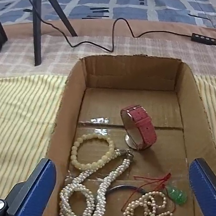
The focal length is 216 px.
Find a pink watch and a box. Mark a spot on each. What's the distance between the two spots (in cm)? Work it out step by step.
Pink watch: pixel (139, 125), depth ≈ 24.1 cm
Box: pixel (202, 113), depth ≈ 25.0 cm
Gap across the image ≈ 7.9 cm
Depth gap = 25.0 − 24.1 = 0.9 cm
Total distance = √(gap across the image² + depth gap²) = √(7.9² + 0.9²) = 8.0 cm
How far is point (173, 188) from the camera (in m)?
0.232
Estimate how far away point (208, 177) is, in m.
0.093
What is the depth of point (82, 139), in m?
0.284
